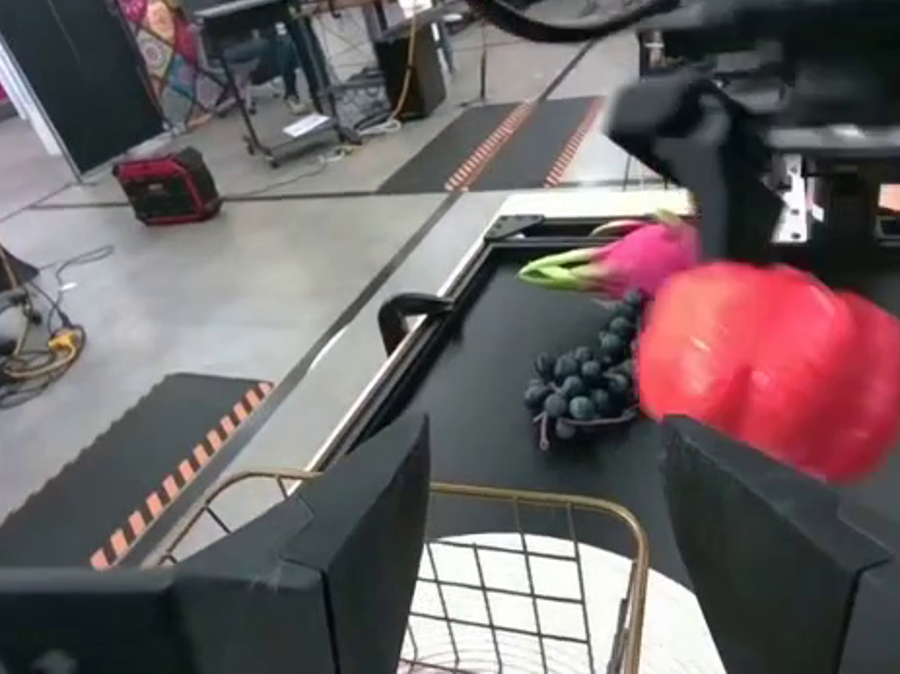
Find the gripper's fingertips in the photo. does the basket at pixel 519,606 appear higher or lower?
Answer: lower
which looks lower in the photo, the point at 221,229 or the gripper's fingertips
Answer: the gripper's fingertips
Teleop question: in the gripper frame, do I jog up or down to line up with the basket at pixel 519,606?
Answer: down
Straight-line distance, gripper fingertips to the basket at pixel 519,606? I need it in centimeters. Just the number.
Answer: 29.3
